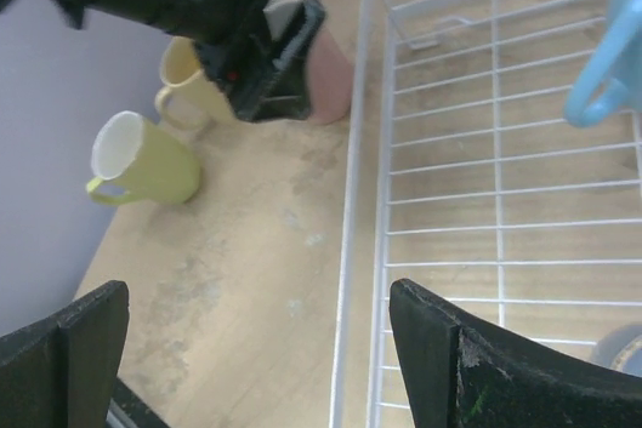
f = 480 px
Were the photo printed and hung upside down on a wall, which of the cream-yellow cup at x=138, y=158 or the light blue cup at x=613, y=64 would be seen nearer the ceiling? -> the cream-yellow cup
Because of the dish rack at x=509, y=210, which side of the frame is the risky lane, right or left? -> right
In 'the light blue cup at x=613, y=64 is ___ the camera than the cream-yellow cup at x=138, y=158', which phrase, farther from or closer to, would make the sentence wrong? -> farther from
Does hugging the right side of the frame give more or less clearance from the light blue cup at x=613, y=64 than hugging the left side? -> less
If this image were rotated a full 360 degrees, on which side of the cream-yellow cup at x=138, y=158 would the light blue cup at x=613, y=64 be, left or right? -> right
